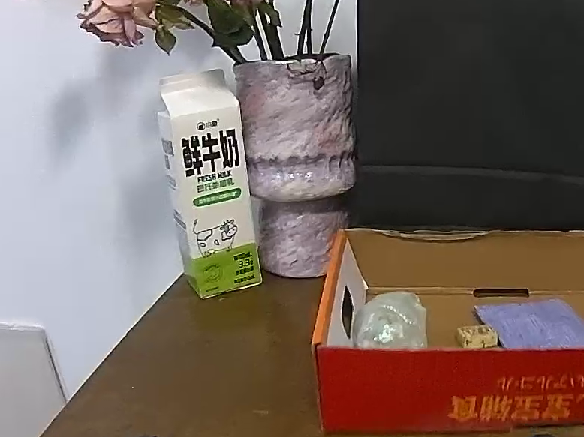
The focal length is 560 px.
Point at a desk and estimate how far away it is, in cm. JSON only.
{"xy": [214, 402], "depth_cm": 42.5}
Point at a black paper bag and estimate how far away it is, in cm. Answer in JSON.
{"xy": [480, 103], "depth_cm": 51.7}
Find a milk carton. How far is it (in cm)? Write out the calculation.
Pixel: (212, 189)
Edge pixels: (171, 189), (248, 178)
Size in pixels = sqrt((248 - 171)**2 + (189 - 178)**2) = 78 px
True size ~ 8.0 cm
Distance from the camera = focal length * true size / size in pixels = 560 * 8.0 / 78 = 57.4 cm
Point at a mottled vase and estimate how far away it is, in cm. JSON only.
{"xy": [296, 163], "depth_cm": 55.7}
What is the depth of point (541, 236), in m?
0.537
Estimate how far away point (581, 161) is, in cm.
51.6
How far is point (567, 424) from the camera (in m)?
0.374
